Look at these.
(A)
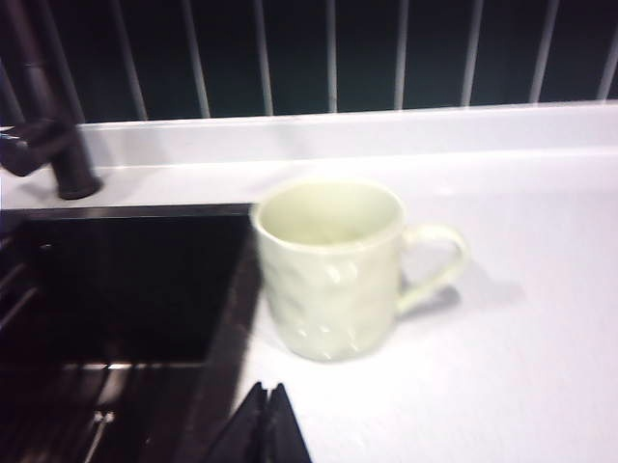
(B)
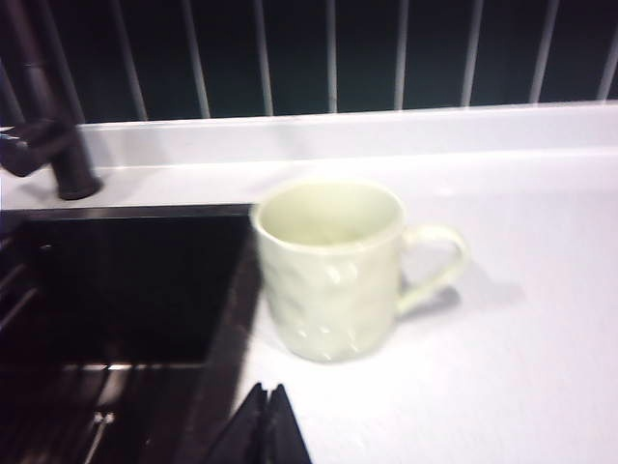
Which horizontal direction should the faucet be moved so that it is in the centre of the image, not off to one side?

right

